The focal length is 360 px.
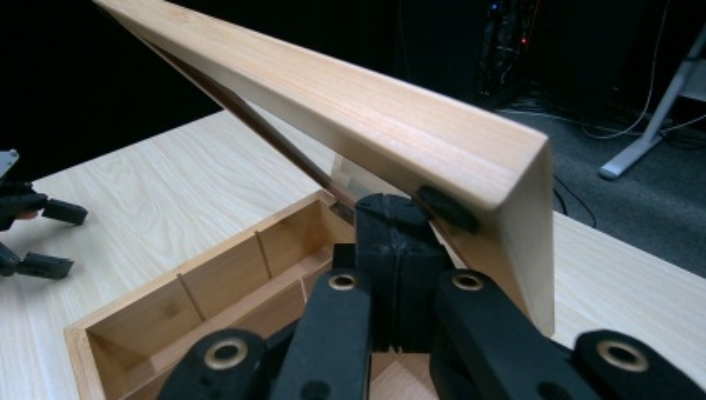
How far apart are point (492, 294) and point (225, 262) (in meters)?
0.277

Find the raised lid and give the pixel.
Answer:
(350, 107)

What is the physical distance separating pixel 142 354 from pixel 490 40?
1.858 m

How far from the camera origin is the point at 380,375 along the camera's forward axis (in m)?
0.287

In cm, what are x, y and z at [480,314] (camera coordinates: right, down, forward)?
(2.2, 1.9, 6.1)

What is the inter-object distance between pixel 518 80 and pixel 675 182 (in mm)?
928

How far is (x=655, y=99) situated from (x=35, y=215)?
238.4cm

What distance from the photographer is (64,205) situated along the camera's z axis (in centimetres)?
43.5

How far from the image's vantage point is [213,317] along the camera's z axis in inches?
12.98

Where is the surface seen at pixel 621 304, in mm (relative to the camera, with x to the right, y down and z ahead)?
(244, 95, 325)

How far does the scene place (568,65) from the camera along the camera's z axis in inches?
72.14

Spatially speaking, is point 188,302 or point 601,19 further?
point 601,19

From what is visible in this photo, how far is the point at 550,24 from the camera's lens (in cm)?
185.0

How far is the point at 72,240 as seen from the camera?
0.437 meters

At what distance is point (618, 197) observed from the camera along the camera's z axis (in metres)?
1.352

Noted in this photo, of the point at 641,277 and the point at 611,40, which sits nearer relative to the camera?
the point at 641,277

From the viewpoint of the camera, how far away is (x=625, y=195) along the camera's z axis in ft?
4.446
